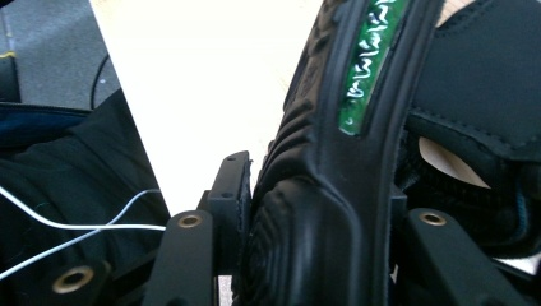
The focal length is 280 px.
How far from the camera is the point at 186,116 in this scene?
0.158m

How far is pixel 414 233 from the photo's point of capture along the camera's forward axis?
0.214 ft

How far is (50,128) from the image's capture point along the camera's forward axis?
29.8 cm

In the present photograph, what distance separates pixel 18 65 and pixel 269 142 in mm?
1476

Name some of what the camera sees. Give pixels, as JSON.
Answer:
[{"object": "black ribbed sole", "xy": [313, 211]}]

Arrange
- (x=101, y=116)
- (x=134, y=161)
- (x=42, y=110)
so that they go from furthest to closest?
(x=42, y=110) > (x=101, y=116) > (x=134, y=161)

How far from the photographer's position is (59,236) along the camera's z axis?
175 mm

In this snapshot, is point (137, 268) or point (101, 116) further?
point (101, 116)

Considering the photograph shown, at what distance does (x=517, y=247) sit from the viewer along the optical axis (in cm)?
10.3

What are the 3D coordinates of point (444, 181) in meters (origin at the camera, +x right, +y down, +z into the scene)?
(0.066, 0.011, 0.104)

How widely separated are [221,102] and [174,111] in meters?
0.028

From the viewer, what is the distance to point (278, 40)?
6.62 inches

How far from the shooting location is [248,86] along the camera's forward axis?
15.9 centimetres

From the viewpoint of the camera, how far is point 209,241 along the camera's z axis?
0.061m

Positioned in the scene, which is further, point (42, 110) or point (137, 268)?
point (42, 110)

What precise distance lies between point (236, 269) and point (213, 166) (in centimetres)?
7.7

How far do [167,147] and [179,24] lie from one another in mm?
89

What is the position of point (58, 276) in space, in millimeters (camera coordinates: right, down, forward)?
(-42, 24, 54)
